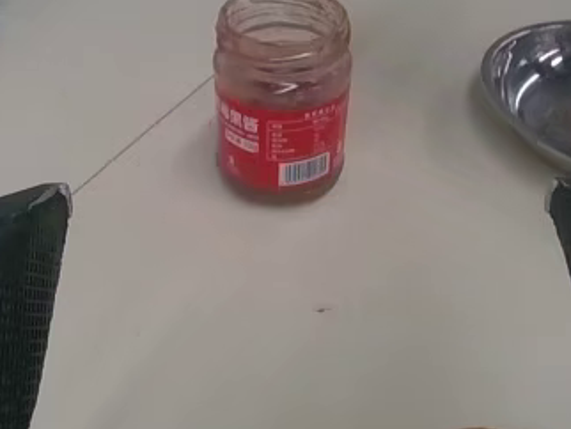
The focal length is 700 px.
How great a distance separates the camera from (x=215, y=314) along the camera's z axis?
0.856 ft

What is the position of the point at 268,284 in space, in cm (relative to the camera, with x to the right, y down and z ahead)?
(-0.7, 2.6, 27.2)

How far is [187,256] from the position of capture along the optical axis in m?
0.28

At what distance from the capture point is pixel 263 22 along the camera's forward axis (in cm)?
26.3

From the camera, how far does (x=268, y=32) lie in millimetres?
259

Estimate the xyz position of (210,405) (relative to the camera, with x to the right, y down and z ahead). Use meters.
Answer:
(-0.025, 0.061, 0.234)

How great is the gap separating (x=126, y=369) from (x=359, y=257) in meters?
0.10

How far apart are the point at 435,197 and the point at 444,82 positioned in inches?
3.66

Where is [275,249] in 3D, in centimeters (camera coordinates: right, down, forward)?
(-0.4, 1.4, 28.6)

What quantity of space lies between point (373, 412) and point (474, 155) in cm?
14.6

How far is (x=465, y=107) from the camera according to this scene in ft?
1.18

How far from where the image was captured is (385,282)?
0.898ft

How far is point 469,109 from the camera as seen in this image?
357 mm

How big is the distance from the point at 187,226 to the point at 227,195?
0.080ft

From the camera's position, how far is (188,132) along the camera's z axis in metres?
0.34

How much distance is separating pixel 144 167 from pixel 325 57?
0.349 feet

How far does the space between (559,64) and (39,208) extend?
1.114 ft

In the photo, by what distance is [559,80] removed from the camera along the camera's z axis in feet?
1.19
